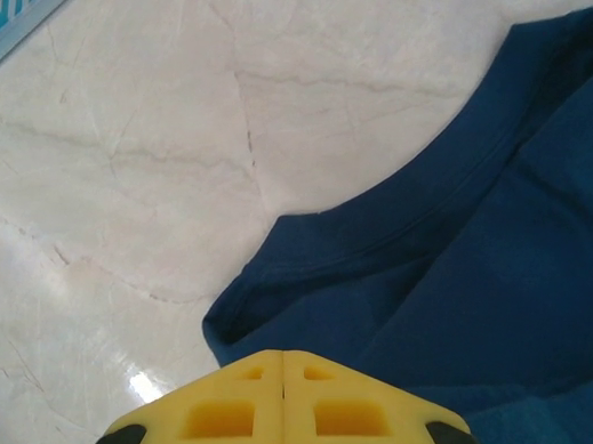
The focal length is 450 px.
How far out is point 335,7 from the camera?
0.220 m

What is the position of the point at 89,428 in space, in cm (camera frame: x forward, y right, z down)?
(19.9, -9.3, 9.3)

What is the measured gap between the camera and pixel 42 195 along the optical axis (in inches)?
8.39

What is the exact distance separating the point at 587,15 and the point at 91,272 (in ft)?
0.858

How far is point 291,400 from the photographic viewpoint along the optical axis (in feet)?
0.232

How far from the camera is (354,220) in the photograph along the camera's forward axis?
0.204 metres

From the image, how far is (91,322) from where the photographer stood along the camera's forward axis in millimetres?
205

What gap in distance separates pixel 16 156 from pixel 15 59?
52 millimetres

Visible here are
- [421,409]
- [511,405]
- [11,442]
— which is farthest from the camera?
[11,442]

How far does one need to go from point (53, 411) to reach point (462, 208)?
20.5 centimetres

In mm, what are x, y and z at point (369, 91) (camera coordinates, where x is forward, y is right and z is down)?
(214, 35, -62)

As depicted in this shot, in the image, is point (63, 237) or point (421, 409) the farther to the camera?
point (63, 237)

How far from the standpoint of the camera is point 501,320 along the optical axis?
0.187m

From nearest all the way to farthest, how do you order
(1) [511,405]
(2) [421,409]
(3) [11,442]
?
(2) [421,409] → (1) [511,405] → (3) [11,442]

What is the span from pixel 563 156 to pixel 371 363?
0.393 feet

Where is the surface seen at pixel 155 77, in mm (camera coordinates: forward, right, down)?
(218, -70, -72)

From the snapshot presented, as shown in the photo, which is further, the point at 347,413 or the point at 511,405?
the point at 511,405

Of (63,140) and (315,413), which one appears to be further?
(63,140)

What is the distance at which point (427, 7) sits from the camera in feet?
0.716

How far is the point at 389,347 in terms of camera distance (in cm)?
18.3

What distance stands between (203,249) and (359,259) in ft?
0.233

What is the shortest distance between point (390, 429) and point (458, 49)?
0.199 meters

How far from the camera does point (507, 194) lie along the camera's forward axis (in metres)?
0.199
